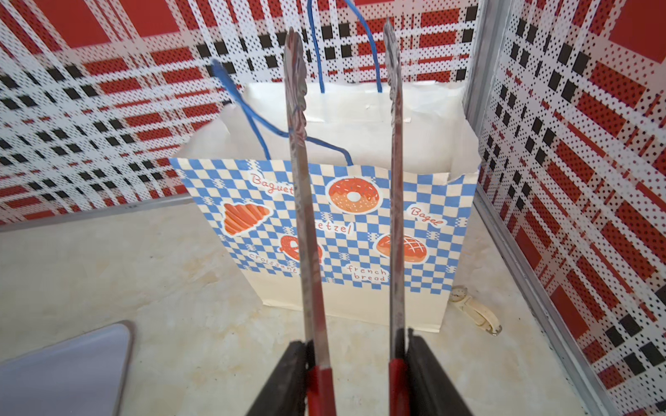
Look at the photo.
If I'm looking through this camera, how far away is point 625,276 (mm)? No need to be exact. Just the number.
302

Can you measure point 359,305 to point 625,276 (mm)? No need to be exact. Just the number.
320

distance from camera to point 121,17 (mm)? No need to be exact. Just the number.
467

